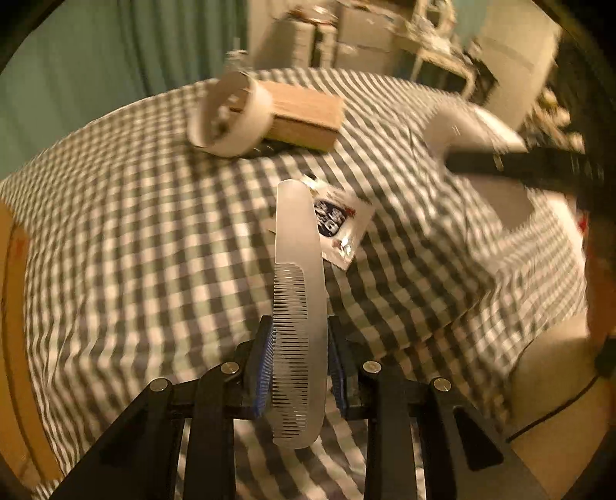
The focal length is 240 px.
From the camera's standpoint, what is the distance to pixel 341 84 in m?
0.256

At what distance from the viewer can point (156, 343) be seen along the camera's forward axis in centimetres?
10.7

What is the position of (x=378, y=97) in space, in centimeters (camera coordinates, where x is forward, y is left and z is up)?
(25.6, -10.6, 22.4)

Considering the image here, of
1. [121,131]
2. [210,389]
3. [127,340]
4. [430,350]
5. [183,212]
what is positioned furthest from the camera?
[121,131]

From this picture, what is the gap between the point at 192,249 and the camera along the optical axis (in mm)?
138

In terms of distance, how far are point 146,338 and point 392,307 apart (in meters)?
0.147

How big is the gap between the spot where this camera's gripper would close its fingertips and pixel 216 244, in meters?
0.070

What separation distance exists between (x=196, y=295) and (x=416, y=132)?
0.907 ft

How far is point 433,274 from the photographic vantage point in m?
0.143

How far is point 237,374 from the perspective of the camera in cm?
7.3

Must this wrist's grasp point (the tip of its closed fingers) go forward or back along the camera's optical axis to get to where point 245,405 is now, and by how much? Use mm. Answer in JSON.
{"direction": "back", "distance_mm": 69}

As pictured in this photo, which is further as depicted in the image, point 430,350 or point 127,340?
point 430,350

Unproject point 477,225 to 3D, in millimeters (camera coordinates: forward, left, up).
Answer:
(162, -153, 31)

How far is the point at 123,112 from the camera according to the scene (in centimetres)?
19.9

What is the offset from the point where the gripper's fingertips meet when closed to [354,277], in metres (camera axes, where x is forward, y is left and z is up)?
(0.017, -0.033, 0.024)

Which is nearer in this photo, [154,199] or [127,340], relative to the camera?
[127,340]

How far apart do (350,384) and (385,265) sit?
0.097 meters

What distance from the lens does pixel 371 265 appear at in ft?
0.493

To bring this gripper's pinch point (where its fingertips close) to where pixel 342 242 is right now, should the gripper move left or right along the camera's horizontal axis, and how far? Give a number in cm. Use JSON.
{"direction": "right", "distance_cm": 2.7}

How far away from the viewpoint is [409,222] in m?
0.163

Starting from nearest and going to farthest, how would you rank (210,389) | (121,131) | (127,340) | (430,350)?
1. (210,389)
2. (127,340)
3. (430,350)
4. (121,131)

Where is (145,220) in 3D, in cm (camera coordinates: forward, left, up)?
(14.2, 11.3, 2.8)

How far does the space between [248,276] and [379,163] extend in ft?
0.484

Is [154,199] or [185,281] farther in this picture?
[154,199]

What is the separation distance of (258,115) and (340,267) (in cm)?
12.9

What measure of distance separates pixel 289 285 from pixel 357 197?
3.77 inches

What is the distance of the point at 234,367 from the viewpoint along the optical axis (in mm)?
76
